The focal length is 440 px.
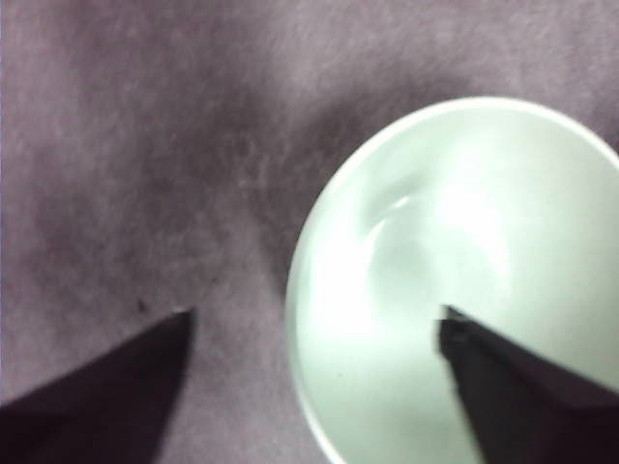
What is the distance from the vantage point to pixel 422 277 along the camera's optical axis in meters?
0.19

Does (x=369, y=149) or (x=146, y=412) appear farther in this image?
(x=369, y=149)

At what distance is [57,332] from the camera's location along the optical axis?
16.4 cm

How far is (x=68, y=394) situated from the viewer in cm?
8.3

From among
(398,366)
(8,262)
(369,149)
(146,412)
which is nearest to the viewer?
(146,412)

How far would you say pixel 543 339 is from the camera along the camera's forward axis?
18.0cm

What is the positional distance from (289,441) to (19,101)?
169mm

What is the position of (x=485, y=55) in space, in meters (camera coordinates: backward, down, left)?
(-0.207, -0.083, -0.079)

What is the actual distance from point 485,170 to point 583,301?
0.07 m

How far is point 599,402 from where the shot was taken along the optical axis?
0.08 m

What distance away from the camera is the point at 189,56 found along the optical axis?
0.584 feet

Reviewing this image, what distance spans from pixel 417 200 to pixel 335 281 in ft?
0.16

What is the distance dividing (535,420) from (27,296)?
0.551ft

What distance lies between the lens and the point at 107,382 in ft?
0.29

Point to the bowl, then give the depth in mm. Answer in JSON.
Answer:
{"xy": [465, 279], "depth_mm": 192}

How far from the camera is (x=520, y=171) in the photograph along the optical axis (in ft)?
0.55

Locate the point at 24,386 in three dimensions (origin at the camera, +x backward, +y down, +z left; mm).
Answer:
(-161, 56, 107)

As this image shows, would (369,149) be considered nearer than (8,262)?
Yes
